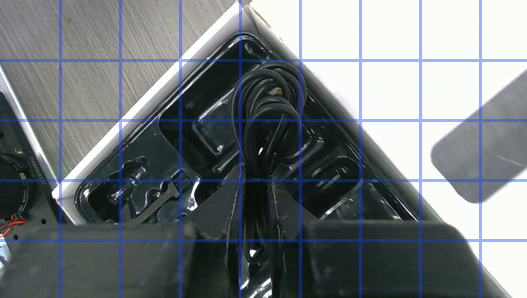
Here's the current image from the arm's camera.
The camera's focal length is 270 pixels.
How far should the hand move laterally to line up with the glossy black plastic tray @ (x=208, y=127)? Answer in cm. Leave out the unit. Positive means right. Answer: -4.3
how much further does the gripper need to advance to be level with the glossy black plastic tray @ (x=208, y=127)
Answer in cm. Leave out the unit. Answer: 7.2
